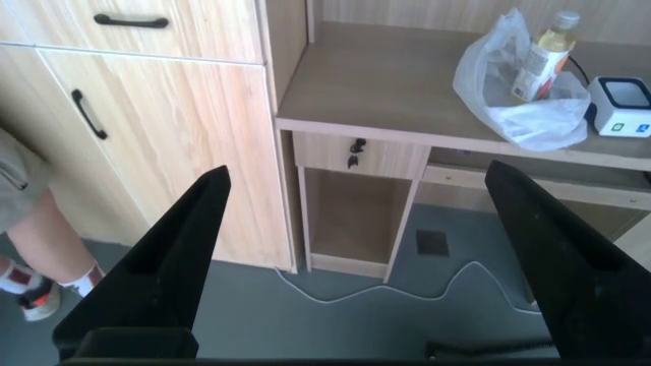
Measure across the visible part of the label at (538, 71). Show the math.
Actual span ≈ 6.7 cm
Opposite edges: (523, 64), (553, 79)
Span in the image = sqrt((553 - 523)^2 + (79 - 64)^2) = 34 px
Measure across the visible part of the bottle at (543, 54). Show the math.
Actual span ≈ 7.1 cm
Opposite edges: (530, 48), (563, 65)
Span in the image = sqrt((563 - 530)^2 + (65 - 48)^2) = 37 px
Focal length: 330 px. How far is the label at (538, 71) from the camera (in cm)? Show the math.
Depth = focal length * actual span / span in the image = 330 * 6.7 / 34 = 65.0 cm
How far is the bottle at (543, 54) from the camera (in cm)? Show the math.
Depth = focal length * actual span / span in the image = 330 * 7.1 / 37 = 63.3 cm
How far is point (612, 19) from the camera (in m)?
0.840
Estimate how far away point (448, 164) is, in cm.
73.5
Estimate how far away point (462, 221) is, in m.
1.293
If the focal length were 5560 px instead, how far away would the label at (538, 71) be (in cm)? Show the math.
Depth = focal length * actual span / span in the image = 5560 * 6.7 / 34 = 1095.6 cm
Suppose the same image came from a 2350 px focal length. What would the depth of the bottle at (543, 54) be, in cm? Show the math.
Depth = focal length * actual span / span in the image = 2350 * 7.1 / 37 = 450.9 cm
